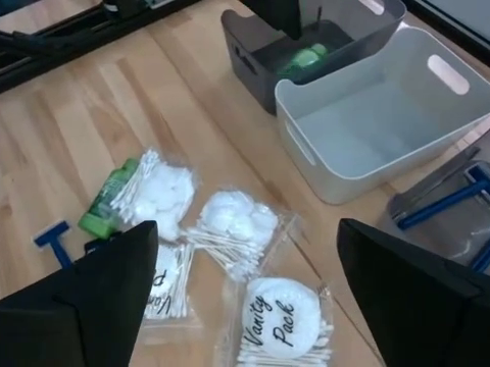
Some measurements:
Viewed through the wrist-mounted camera, the blue razor @ [53, 243] is displaced vertically from the gripper's boresight by 0.141 metres down.
Measured along the approach axis, the fingertips are short of the blue razor @ [53, 243] by 0.231 metres.
The depth at the green bottle @ [107, 199] is 0.371 metres.
Horizontally, the blue razor @ [53, 243] is offset from the gripper to the left.
